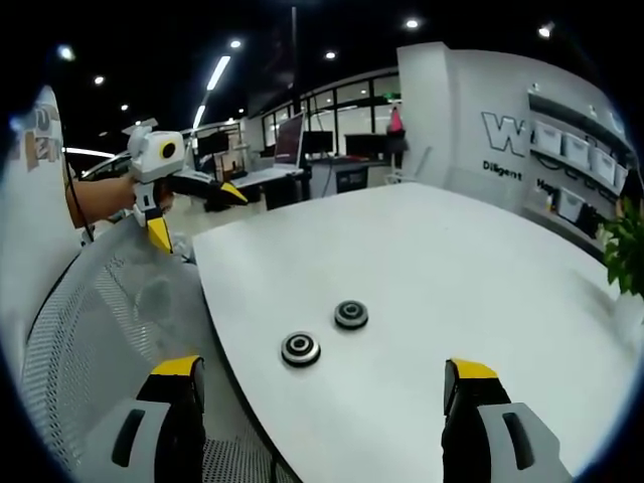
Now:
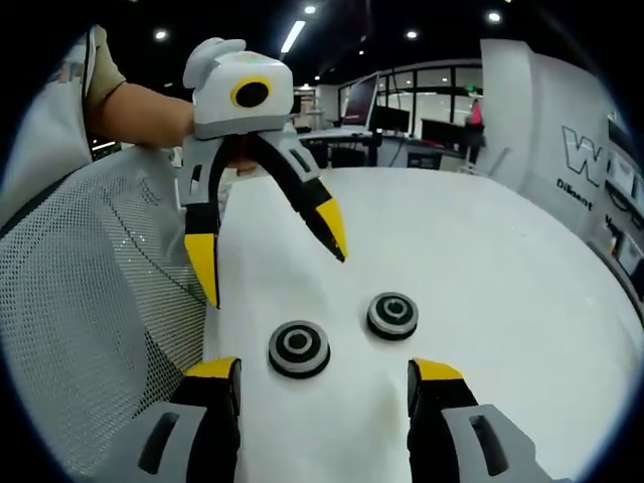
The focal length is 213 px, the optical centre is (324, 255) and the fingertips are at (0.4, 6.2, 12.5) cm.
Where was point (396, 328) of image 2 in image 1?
[355, 321]
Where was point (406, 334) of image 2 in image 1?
[362, 324]
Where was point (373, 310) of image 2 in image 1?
[338, 313]
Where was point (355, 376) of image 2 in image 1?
[338, 358]
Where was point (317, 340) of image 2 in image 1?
[310, 340]
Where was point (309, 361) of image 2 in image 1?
[309, 353]
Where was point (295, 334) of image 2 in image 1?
[297, 340]
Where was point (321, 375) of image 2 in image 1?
[318, 362]
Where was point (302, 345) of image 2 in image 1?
[303, 345]
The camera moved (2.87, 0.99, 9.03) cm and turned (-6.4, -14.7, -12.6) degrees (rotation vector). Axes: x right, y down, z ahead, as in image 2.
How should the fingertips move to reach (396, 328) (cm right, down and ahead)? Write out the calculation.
In image 1: (355, 321)
Lens distortion: too large to triangulate
Depth ≈ 14.7 cm
Right of the camera ≈ 5.4 cm
Down from the camera ≈ 5.5 cm
Offset = (right, down, depth) - fingertips = (5.4, 5.5, 14.7) - (0.4, 6.2, 12.5) = (5.0, -0.7, 2.2) cm
Between the fingers? no
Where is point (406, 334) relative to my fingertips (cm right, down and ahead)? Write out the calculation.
In image 1: (362, 324)
Lens distortion: too large to triangulate
Depth ≈ 14.8 cm
Right of the camera ≈ 6.3 cm
Down from the camera ≈ 6.1 cm
Offset = (right, down, depth) - fingertips = (6.3, 6.1, 14.8) - (0.4, 6.2, 12.5) = (5.9, -0.1, 2.3) cm
Between the fingers? no
